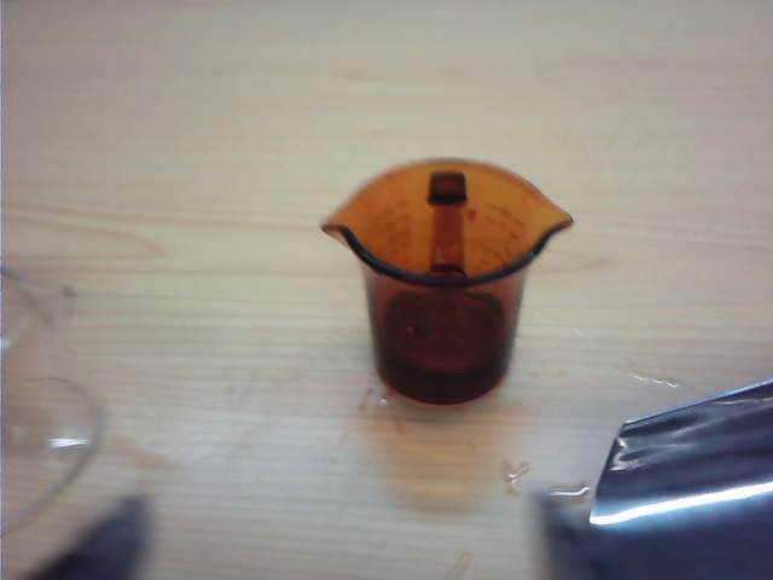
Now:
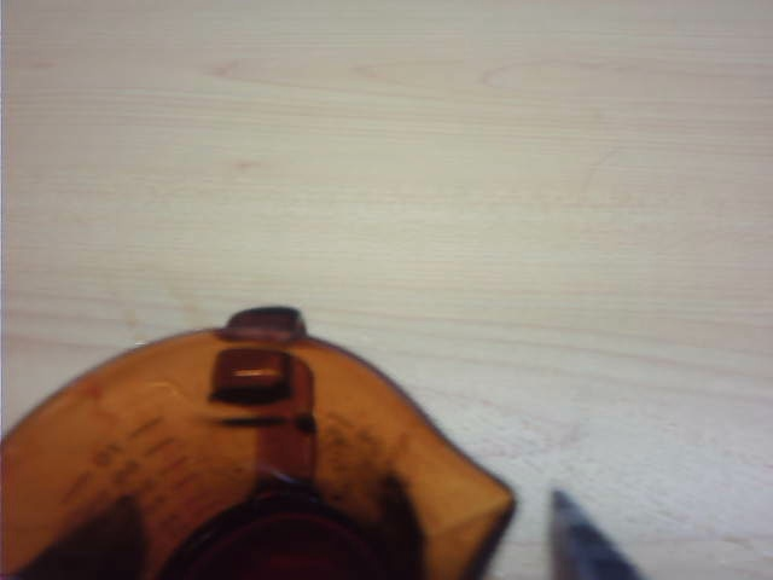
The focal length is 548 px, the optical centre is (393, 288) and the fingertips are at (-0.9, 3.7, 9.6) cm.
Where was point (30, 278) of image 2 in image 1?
[249, 195]
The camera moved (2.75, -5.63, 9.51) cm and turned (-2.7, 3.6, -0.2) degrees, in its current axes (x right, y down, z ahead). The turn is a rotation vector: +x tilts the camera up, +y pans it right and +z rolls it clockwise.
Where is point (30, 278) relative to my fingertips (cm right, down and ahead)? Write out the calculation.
In image 1: (249, 195)
Lens distortion: small
Without the rotation = (249, 195) rotated by (2.7, -3.6, 0.2) degrees = (210, 166)
Shift in x = 210 - 30 = 180 px
Pixels from centre = 210 - 393 = -183 px
Depth = (focal length * move right - pixels from centre * move ahead) / shift = (548 * 2.75 - (-183) * 9.51) / 180 = (1507 - (-1740.33)) / 180 = 3247.33 / 180 = 18.0 cm
Right of the camera = (x - centre x) * depth / focal length = (30 - 393) * 18.0 / 548 = -11.9 cm
Down from the camera = (y - centre y) * depth / focal length = (278 - 288) * 18.0 / 548 = -0.3 cm
Offset = (right, down, depth) - fingertips = (-11.9, -0.3, 18.0) - (-0.9, 3.7, 9.6) = (-11.0, -4.0, 8.4) cm
Would closing now pinch that exact spot? no
